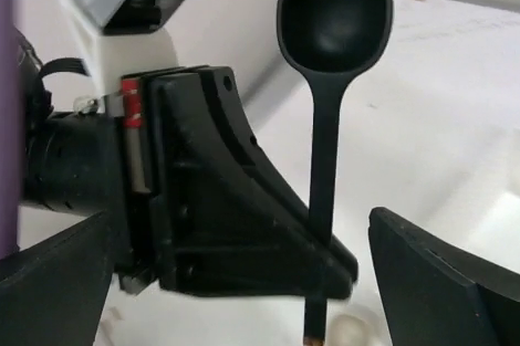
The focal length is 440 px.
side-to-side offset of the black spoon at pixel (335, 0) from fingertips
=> right 36 millimetres
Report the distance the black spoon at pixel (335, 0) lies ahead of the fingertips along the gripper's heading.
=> 75 millimetres
